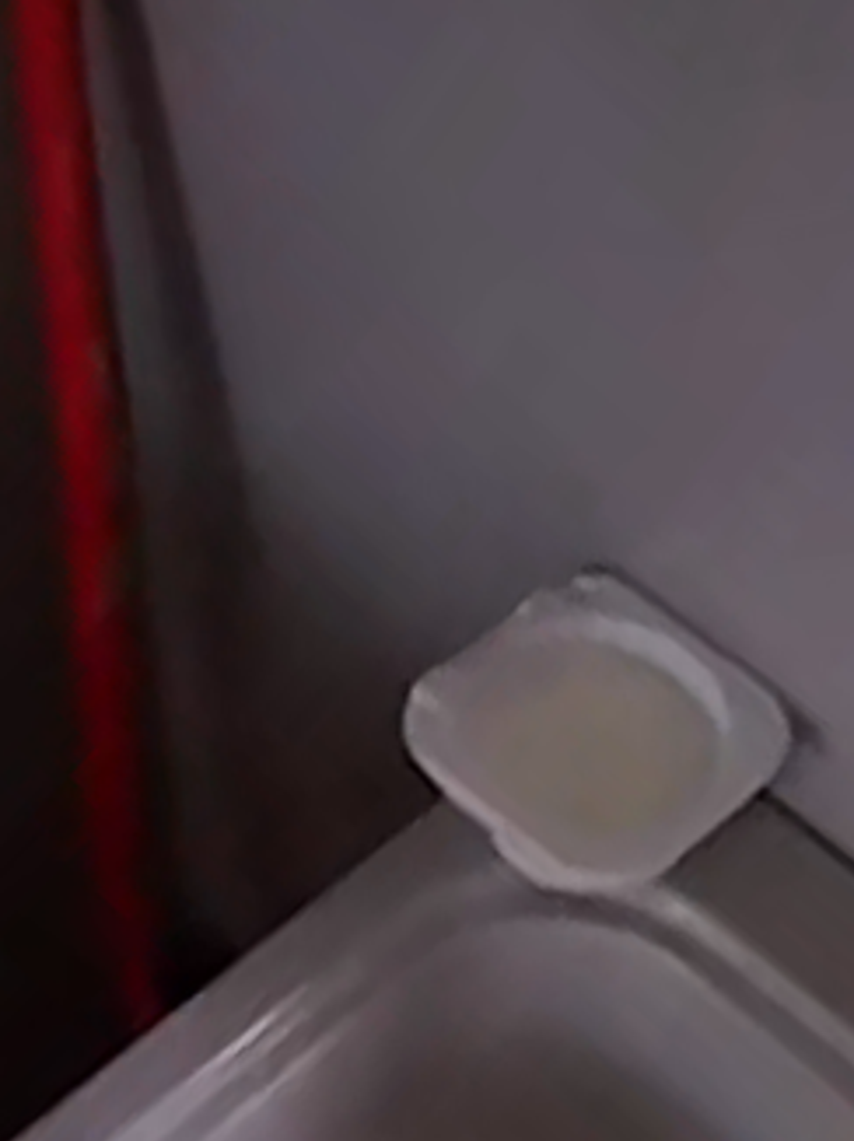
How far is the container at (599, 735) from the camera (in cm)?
68.3
